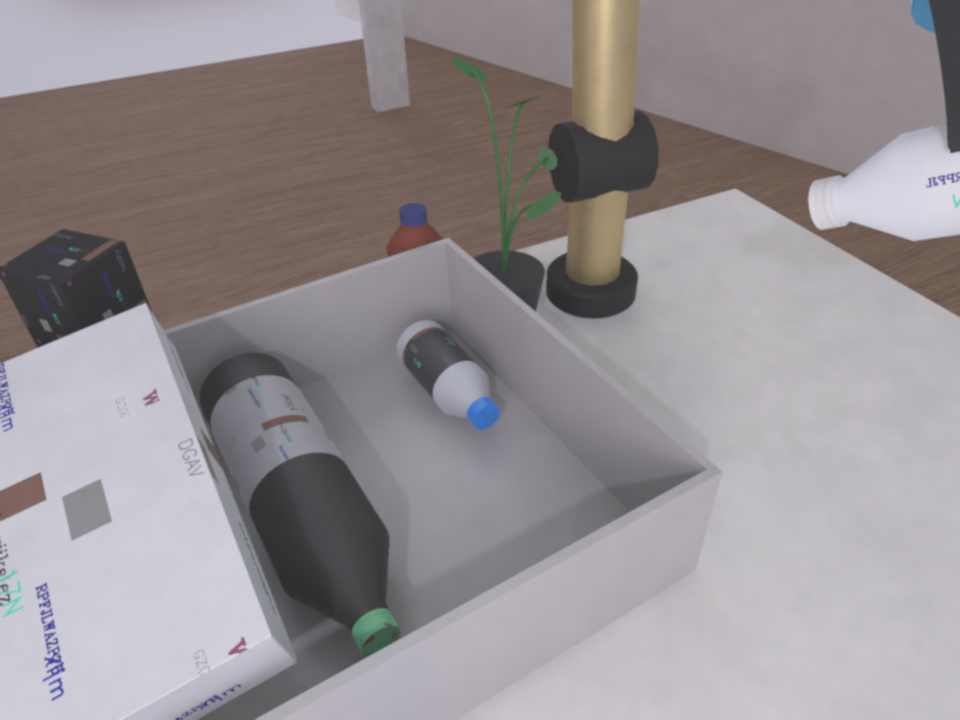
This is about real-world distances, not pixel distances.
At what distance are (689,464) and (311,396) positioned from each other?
1.338 ft

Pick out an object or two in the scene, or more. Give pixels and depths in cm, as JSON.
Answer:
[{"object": "bottle", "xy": [301, 497], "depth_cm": 54.8}]

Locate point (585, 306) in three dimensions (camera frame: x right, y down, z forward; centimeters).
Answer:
(12.5, -6.3, 85.5)

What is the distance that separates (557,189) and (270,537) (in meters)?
0.488

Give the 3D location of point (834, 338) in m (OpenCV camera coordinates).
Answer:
(0.405, -0.025, 0.827)

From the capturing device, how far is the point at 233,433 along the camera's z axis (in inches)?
24.40

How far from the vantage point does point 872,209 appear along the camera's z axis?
0.402 m

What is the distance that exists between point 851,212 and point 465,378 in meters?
0.379

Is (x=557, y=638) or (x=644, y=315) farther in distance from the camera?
(x=644, y=315)

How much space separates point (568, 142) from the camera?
2.486 feet

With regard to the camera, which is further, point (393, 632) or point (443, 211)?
point (443, 211)

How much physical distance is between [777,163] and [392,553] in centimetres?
318.8

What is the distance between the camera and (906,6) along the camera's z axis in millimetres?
2722

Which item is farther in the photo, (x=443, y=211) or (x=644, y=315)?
(x=443, y=211)

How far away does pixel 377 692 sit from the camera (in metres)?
0.429

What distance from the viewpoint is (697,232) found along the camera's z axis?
1021mm

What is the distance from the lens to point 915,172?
14.82 inches

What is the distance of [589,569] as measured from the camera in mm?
489
